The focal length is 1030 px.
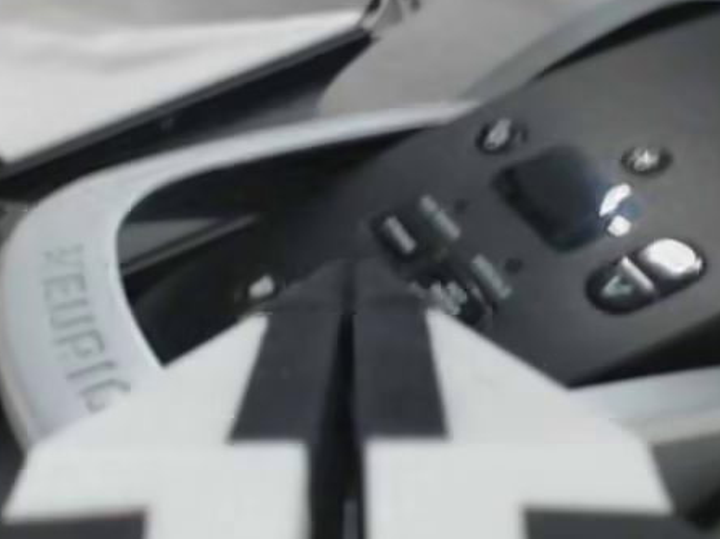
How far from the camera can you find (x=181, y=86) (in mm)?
793

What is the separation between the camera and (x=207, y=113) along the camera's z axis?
0.772 metres

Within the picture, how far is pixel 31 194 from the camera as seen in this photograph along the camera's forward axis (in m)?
0.732

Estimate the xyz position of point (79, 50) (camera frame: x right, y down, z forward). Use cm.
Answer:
(-23.3, -18.2, 85.5)

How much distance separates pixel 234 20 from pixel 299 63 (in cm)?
10.8

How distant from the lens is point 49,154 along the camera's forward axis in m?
0.736

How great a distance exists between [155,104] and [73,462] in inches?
28.42

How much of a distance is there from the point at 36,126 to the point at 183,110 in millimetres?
123

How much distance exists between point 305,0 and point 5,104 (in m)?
0.258

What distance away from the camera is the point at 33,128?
791 mm

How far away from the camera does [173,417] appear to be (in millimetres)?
77

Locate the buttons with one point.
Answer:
(397, 236)

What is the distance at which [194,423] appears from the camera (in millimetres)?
76

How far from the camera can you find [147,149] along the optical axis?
0.760 m

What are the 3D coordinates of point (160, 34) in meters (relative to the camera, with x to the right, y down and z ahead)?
(-0.165, -0.195, 0.855)
